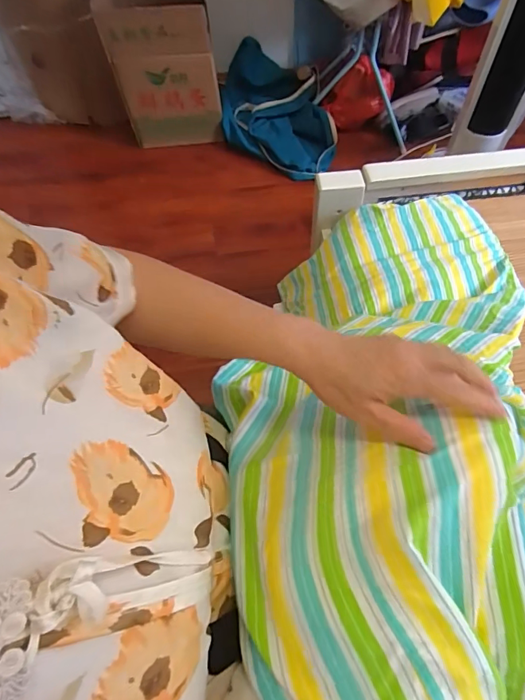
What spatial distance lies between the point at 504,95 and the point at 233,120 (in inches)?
35.20

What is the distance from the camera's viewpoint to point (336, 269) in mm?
793

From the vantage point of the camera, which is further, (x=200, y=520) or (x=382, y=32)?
(x=382, y=32)

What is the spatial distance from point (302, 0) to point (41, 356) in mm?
1763

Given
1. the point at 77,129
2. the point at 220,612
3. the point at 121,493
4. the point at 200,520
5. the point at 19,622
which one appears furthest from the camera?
the point at 77,129

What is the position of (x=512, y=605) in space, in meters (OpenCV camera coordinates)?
(0.165, 0.164, 0.288)

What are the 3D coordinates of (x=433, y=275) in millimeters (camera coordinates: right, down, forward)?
(304, -134, 721)

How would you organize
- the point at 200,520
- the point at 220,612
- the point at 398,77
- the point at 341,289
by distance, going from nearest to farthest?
the point at 200,520 → the point at 220,612 → the point at 341,289 → the point at 398,77

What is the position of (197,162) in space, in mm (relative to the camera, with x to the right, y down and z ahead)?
(-249, -740, 1639)

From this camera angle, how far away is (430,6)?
3.792 ft

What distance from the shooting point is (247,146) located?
150.4cm

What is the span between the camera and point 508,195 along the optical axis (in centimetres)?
87.4

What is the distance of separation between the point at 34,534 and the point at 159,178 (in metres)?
1.423

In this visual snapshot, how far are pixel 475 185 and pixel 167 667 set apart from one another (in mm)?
946

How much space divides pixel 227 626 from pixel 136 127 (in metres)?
1.639

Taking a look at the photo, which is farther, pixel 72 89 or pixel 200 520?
pixel 72 89

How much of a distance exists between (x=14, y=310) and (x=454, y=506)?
0.957ft

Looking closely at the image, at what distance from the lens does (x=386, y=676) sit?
0.273 m

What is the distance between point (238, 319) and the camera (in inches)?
15.26

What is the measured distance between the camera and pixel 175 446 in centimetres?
32.4

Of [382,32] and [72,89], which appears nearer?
[382,32]

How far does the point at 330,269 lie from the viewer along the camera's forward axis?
2.653ft

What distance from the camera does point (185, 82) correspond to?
136.9 cm
